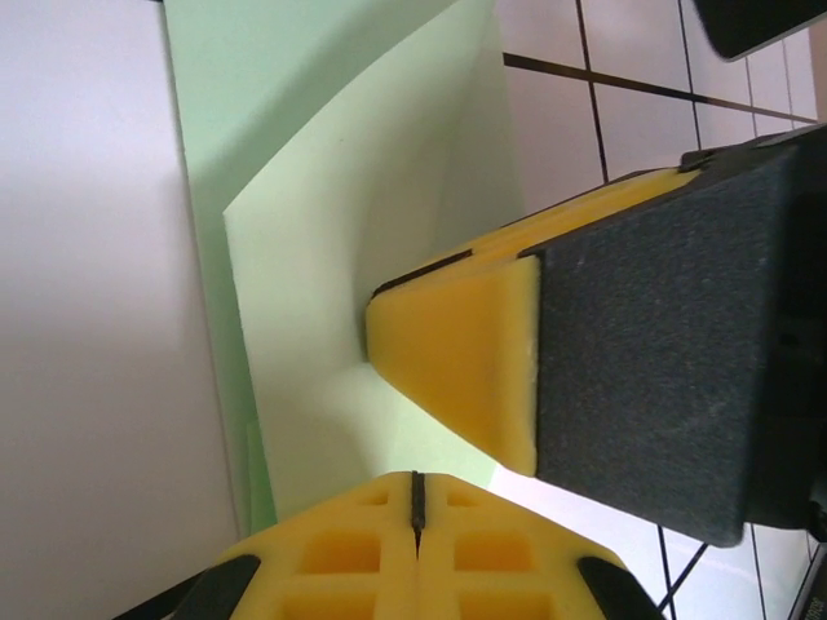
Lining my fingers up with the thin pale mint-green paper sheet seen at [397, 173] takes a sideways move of 0.5 cm to the left.
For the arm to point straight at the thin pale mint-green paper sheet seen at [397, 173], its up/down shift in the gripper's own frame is 4.9 cm up.
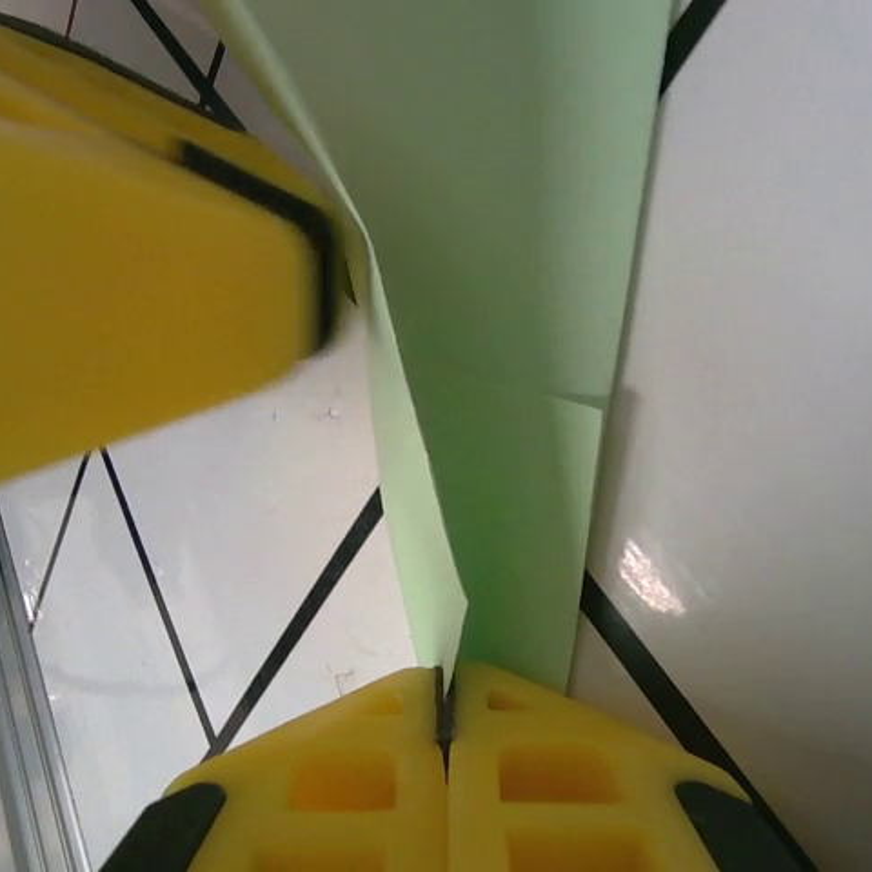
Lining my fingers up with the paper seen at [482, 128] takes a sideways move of 0.4 cm to the right.
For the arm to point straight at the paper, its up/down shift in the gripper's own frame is 6.8 cm up.
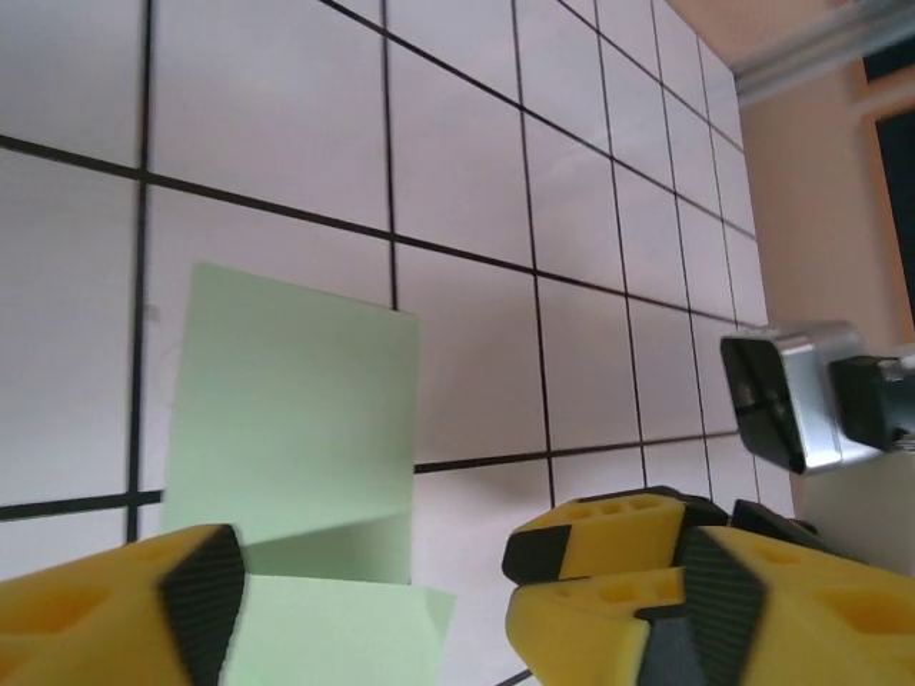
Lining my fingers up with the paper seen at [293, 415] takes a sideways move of 6.0 cm to the left.
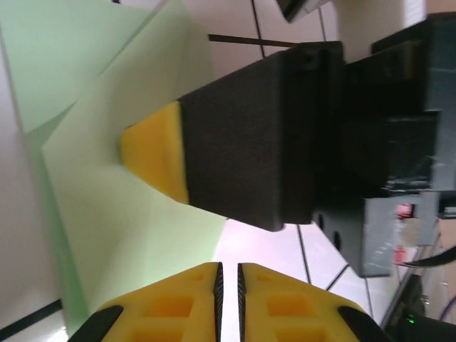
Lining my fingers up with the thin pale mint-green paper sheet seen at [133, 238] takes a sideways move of 4.2 cm to the left.
